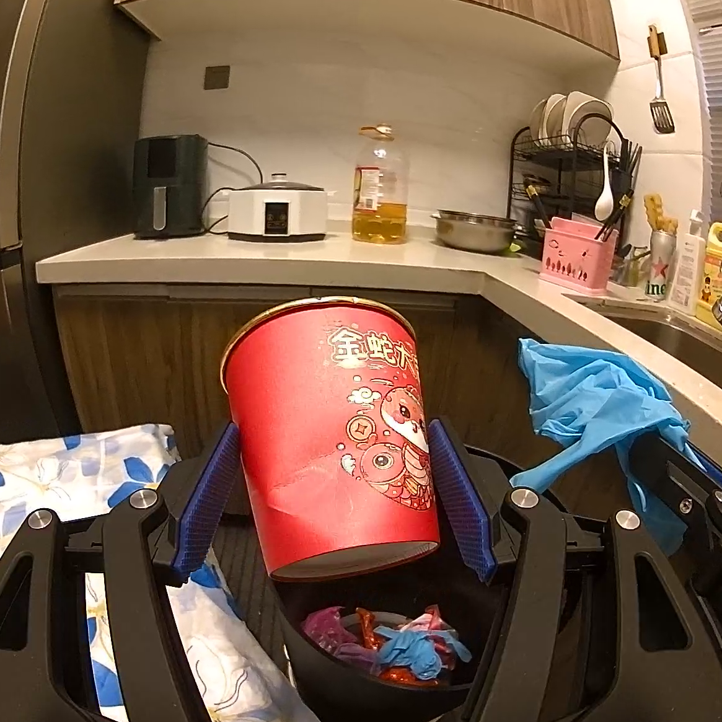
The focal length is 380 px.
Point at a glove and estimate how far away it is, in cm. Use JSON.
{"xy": [586, 396], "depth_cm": 13.6}
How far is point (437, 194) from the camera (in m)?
1.184
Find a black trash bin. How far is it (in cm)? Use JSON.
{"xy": [304, 650], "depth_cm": 14.7}
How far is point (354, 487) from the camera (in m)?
0.091
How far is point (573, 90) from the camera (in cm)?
96.8
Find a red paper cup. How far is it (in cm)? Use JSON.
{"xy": [331, 440], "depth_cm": 9.9}
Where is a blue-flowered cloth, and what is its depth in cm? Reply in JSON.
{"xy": [28, 477], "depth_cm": 29.4}
